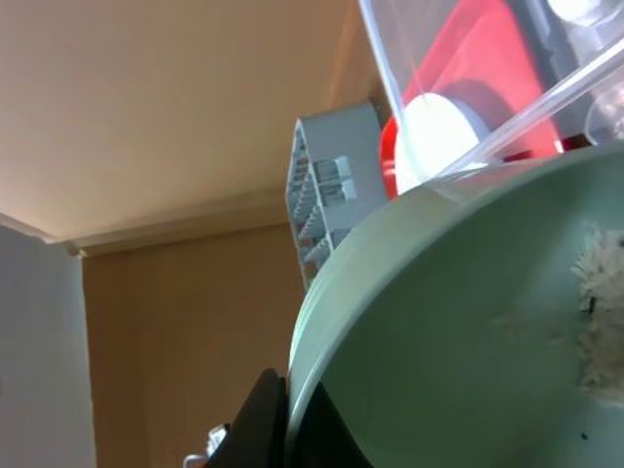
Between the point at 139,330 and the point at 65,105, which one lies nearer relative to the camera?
the point at 65,105

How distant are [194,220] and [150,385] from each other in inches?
17.90

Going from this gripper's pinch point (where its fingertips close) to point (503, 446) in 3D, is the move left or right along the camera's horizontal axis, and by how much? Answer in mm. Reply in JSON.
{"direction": "right", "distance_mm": 65}

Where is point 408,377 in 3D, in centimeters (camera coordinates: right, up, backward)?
(2.9, -4.3, -12.8)

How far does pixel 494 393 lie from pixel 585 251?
0.051 metres

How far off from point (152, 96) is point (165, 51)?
99 mm

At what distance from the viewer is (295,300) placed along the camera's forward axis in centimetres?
118.6

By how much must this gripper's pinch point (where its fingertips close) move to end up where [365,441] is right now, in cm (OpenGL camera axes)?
(2.2, -2.7, -3.2)

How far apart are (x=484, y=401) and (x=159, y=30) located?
564 millimetres

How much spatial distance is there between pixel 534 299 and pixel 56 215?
1055 mm

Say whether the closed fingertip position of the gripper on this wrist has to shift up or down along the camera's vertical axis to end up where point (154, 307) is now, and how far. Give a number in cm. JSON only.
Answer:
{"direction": "down", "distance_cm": 16.8}

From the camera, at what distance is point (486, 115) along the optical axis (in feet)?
1.030

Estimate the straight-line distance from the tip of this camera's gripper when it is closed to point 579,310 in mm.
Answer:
89

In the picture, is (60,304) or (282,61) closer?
(282,61)

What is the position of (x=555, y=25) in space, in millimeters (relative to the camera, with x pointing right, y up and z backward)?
(130, 111, -230)

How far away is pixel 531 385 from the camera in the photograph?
0.132m

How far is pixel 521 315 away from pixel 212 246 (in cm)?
112.4

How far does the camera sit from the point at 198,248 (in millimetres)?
1191

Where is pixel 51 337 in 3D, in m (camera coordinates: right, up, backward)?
(-1.669, -0.662, -2.593)

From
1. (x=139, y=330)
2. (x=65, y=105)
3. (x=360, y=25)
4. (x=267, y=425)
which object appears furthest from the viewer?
(x=139, y=330)

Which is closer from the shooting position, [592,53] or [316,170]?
[592,53]

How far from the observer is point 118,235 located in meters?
1.132

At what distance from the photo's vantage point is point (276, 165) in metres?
0.986

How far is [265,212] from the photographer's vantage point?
1.191m

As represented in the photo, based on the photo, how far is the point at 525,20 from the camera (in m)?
0.249

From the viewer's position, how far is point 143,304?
44.74 inches

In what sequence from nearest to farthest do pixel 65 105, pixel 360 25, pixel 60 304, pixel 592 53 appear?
1. pixel 592 53
2. pixel 360 25
3. pixel 65 105
4. pixel 60 304
